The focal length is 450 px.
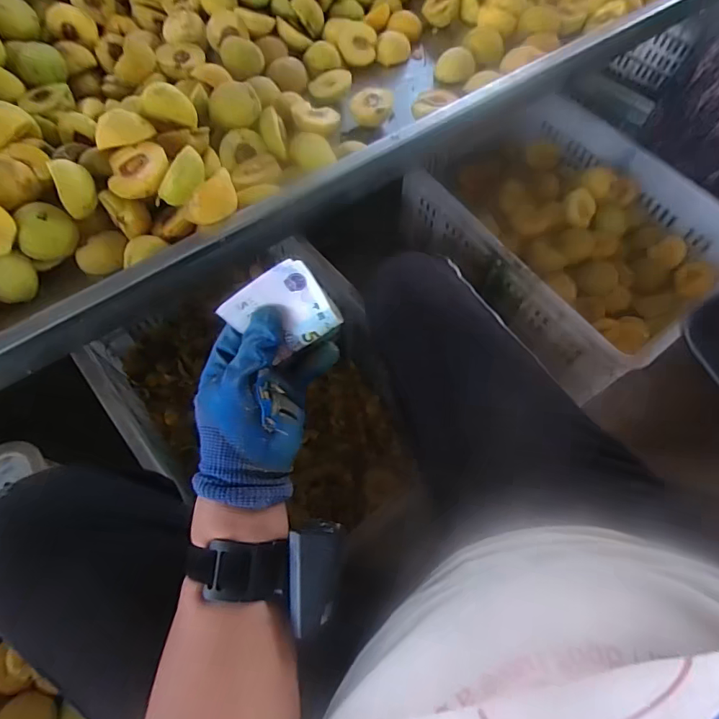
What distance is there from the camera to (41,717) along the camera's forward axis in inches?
20.54

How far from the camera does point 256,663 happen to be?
0.28m

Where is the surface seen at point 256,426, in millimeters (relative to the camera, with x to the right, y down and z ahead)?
(-70, 45, 305)

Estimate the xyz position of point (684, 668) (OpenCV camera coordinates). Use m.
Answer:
(0.130, 0.123, 0.179)

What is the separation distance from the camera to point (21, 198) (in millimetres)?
467

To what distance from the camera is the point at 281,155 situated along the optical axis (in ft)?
1.89

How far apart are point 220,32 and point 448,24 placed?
35.9 cm

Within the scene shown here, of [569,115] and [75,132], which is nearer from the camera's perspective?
[75,132]

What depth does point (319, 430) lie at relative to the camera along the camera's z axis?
781 mm

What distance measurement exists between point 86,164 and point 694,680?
648 millimetres

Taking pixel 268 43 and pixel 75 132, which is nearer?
pixel 75 132

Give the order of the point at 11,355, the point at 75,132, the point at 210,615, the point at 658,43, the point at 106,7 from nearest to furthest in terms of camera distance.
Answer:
the point at 210,615
the point at 11,355
the point at 75,132
the point at 106,7
the point at 658,43

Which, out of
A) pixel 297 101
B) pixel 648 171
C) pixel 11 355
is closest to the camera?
pixel 11 355

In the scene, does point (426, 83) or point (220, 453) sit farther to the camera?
point (426, 83)

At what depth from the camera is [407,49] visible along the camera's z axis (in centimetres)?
69.2

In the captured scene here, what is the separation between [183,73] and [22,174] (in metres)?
0.26

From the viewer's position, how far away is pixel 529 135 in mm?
925

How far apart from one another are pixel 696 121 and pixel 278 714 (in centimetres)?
97.0

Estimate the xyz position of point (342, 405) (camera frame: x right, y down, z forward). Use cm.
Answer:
(-3.0, 8.1, 79.7)

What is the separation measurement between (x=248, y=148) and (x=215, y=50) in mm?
220

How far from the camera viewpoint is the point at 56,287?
20.03 inches

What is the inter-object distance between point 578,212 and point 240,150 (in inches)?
21.40

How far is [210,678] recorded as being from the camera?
279mm
